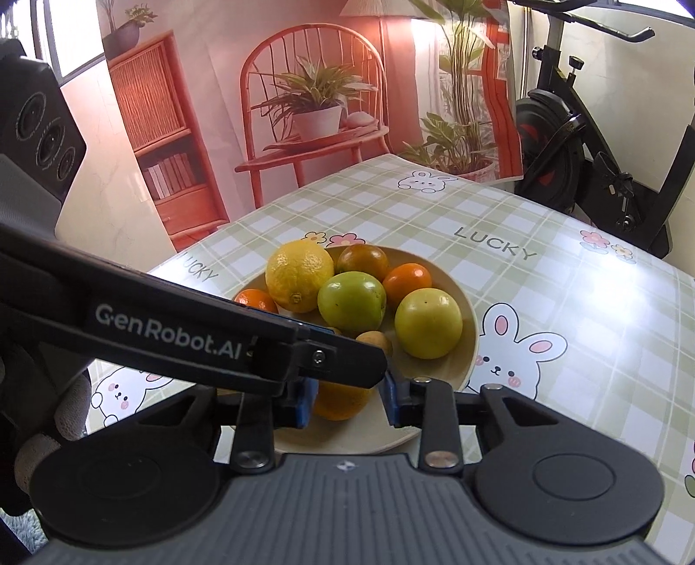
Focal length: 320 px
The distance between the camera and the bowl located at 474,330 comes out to 195mm.
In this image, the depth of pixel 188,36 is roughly 543mm.
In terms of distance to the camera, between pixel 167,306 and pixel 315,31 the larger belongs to pixel 315,31.
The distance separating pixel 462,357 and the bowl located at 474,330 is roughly 19mm.
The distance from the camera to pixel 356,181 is 485mm.
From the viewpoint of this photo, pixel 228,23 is 558mm away.
